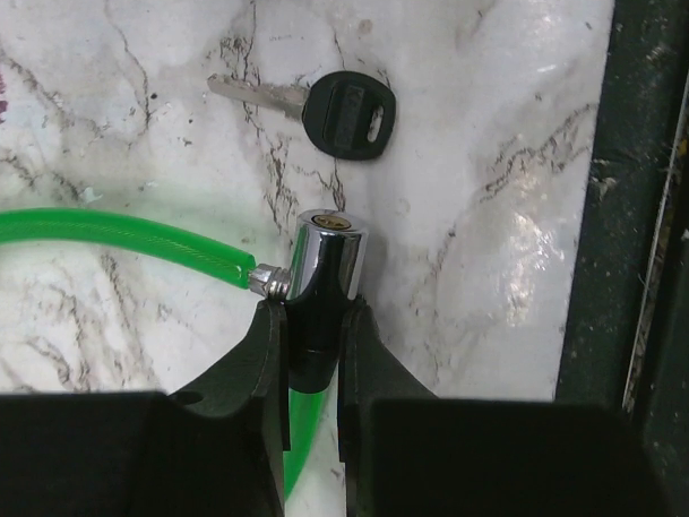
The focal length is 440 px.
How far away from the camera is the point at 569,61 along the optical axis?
13.0cm

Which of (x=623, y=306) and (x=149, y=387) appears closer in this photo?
(x=623, y=306)

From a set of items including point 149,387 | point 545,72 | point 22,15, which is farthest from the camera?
point 149,387

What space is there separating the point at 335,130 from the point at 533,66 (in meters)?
0.062

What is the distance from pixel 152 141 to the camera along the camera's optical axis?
158mm

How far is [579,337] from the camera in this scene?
0.155 m

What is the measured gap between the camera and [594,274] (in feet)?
0.486

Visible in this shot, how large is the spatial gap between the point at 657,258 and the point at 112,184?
0.193 m

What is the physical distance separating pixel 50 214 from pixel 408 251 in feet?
0.427

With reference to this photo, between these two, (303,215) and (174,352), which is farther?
(174,352)

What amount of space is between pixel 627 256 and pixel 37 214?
0.678ft

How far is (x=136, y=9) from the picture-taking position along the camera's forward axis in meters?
0.146

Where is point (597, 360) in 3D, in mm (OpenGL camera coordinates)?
(90, -36, -157)

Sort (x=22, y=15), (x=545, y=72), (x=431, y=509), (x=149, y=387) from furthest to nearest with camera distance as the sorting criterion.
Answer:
(x=149, y=387), (x=22, y=15), (x=545, y=72), (x=431, y=509)

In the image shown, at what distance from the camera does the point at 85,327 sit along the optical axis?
185mm

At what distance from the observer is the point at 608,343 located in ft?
0.508

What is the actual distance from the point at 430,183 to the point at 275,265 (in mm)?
62

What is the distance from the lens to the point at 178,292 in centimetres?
17.3

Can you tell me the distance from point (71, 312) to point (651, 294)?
0.725 ft

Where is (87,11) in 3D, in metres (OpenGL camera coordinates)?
(-0.087, 0.084, -0.149)

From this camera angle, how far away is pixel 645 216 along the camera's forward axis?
142 mm

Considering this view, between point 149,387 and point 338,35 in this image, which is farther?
point 149,387

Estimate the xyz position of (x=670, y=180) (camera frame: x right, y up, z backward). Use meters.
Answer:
(0.102, 0.025, -0.138)
